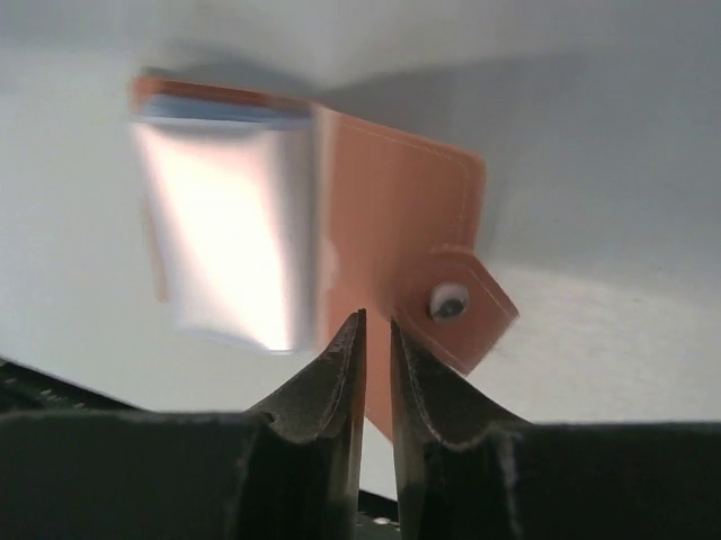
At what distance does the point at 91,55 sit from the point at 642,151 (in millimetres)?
212

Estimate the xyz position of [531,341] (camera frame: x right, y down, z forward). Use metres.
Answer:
(0.063, 0.026, 0.176)

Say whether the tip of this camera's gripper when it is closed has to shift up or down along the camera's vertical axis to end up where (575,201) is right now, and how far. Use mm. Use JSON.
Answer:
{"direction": "up", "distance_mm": 39}

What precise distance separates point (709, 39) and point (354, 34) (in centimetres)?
10.2

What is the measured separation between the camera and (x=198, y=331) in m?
0.210

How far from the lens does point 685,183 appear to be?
0.136 metres

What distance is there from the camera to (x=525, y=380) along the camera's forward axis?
0.599 ft

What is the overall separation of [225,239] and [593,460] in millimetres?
164

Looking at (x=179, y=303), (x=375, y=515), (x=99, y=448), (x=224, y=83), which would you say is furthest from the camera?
(x=375, y=515)

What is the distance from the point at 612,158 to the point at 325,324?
0.375ft

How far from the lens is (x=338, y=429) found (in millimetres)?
70

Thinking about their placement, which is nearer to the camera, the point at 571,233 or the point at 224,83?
the point at 571,233

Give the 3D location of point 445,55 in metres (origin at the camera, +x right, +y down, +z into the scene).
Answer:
(0.027, -0.067, 0.150)

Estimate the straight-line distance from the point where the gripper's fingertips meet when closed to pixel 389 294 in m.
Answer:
0.012

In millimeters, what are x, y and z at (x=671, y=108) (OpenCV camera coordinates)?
(87, -45, 131)

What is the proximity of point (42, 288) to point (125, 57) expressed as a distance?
0.510ft

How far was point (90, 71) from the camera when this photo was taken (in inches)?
8.17

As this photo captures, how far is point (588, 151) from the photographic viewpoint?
0.144 meters

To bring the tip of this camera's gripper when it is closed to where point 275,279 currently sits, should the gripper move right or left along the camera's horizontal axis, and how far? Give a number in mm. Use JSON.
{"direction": "left", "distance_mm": 37}

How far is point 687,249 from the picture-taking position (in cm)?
14.3

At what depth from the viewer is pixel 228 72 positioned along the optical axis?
18.2 centimetres

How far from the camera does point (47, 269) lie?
10.77 inches

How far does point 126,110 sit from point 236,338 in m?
0.107

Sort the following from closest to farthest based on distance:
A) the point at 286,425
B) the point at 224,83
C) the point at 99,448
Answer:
the point at 99,448 → the point at 286,425 → the point at 224,83

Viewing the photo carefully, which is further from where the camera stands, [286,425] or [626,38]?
[626,38]

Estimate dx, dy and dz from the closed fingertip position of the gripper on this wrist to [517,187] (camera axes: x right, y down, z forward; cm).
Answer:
(4.6, -4.4, 0.7)

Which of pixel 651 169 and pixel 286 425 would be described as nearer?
pixel 286 425
